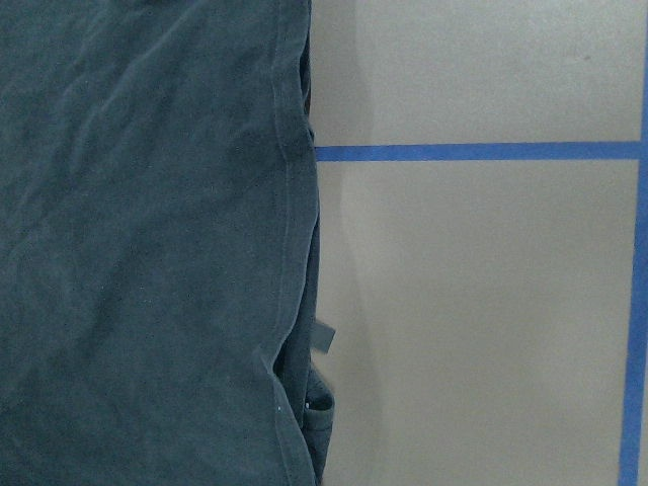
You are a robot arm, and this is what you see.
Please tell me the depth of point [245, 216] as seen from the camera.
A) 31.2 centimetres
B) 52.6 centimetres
A) 31.2 centimetres
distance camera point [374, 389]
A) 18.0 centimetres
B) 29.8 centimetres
B) 29.8 centimetres
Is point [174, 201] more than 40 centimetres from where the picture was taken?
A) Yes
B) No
B) No
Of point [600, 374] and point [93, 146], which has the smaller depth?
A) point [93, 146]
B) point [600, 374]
B) point [600, 374]
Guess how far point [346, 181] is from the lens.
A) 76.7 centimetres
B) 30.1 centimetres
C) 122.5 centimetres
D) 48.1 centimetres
B) 30.1 centimetres
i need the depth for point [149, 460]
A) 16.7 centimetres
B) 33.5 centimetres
B) 33.5 centimetres
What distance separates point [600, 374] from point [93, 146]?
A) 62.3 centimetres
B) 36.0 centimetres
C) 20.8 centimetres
B) 36.0 centimetres
